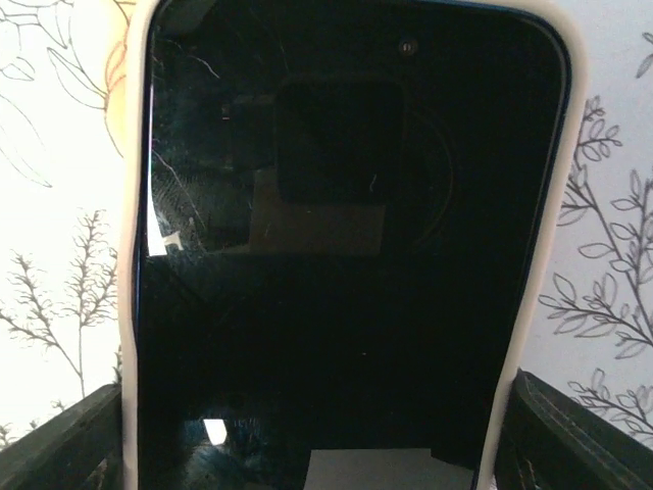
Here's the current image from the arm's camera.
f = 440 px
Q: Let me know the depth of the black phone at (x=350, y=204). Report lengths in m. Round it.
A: The camera is 0.08 m from the black phone at (x=350, y=204).
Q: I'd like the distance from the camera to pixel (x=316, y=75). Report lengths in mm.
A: Roughly 77 mm.
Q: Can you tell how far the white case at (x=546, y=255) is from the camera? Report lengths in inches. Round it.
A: 3 in.
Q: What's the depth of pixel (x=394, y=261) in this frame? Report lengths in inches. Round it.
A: Depth: 3 in.
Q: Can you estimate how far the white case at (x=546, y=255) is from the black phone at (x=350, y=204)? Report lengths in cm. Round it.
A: Around 4 cm.
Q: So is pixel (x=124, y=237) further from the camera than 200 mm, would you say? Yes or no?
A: No
